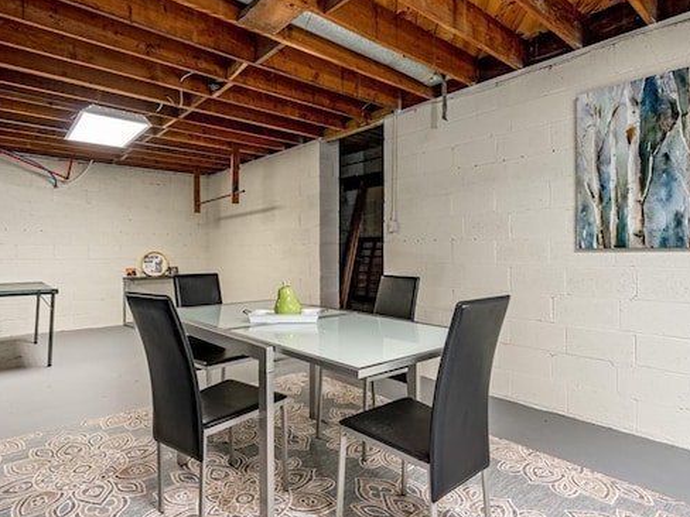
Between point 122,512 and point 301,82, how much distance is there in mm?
3176

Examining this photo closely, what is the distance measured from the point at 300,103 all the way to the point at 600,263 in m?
2.83

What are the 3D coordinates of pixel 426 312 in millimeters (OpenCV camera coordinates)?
(707, 472, 3673)

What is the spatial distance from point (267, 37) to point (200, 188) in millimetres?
4637

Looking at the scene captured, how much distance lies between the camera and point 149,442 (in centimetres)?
257

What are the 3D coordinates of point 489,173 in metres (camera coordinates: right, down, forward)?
(1.09, -0.64, 3.18)

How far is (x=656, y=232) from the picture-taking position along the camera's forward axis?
7.80 feet

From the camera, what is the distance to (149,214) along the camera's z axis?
656 cm

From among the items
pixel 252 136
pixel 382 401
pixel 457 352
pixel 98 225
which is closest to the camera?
pixel 457 352

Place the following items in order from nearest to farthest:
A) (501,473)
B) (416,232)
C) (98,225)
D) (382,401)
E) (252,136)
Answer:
(501,473), (382,401), (416,232), (252,136), (98,225)

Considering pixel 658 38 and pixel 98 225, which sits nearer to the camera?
pixel 658 38

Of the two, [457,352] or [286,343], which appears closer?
[457,352]

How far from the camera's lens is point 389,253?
13.1ft

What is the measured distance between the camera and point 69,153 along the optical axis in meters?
5.61

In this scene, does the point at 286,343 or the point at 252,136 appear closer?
the point at 286,343

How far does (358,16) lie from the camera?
245cm

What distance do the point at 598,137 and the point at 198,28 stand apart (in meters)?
2.53

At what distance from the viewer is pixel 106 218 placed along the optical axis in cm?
621

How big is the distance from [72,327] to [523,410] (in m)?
5.83

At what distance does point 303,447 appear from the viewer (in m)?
2.48

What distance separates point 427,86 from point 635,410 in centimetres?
275

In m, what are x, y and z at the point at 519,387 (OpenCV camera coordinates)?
(1.28, 0.95, 3.07)

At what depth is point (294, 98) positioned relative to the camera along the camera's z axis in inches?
142
